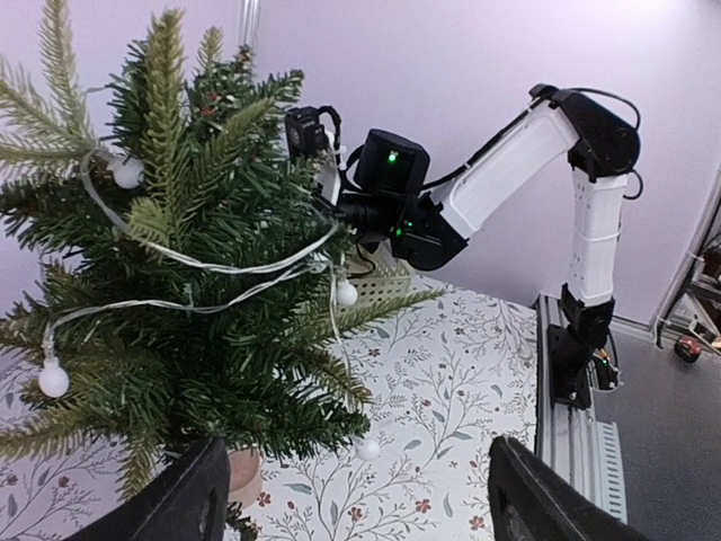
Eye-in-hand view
Which is further into the scene, the spot at pixel (323, 143) or the spot at pixel (104, 215)?
spot at pixel (323, 143)
Looking at this photo, what's the depth of the spot at pixel (258, 76)? Give it in inches.
30.9
Tell me which of the spot at pixel (614, 515) and the spot at pixel (453, 398) is more distant from the lens.
spot at pixel (453, 398)
What's the distance from my viewpoint to the spot at pixel (514, 24)? Give it in inches.
21.9
Depth to the spot at pixel (664, 230), please. Give it in inches.
23.4
